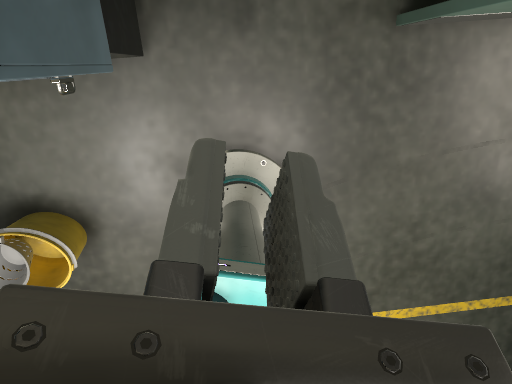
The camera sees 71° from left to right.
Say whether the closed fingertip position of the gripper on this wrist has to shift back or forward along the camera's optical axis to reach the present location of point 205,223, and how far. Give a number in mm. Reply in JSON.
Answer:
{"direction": "back", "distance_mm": 43}

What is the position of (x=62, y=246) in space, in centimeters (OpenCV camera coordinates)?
(-74.3, 20.9, 137.2)

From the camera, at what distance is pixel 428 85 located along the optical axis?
5.043 ft

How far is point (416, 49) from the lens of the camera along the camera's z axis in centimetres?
148.2

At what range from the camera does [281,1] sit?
4.517 feet

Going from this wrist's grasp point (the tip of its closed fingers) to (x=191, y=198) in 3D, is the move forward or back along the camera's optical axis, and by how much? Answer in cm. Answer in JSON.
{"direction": "back", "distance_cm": 3.8}

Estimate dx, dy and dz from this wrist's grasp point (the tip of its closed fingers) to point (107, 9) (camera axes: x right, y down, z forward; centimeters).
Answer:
(-40.8, -50.3, 85.7)

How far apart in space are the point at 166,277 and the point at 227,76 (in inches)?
57.64

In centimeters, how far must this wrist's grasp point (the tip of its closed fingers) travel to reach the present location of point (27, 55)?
59.2

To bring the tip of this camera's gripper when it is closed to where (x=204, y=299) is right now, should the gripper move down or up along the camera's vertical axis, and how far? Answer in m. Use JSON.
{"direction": "down", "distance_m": 0.028}

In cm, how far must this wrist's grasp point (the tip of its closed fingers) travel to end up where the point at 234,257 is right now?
95.1

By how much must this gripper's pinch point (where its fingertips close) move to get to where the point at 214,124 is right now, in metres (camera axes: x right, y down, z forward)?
(-0.172, -0.284, 1.380)

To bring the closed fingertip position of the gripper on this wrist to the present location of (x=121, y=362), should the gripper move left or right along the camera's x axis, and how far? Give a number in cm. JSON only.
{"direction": "left", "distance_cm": 1.8}

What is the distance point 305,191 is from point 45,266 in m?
1.785

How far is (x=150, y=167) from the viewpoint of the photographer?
1548mm

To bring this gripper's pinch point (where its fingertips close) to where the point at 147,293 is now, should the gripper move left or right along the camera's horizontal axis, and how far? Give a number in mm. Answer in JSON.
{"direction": "left", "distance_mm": 18}

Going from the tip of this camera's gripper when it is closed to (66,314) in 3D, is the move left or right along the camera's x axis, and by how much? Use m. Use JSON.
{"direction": "left", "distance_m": 0.028}

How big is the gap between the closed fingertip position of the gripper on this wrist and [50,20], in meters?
0.703

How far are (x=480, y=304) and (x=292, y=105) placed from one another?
1535 millimetres

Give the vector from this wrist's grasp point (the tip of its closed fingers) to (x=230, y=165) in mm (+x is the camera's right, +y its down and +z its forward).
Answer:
(-106, -111, 1399)
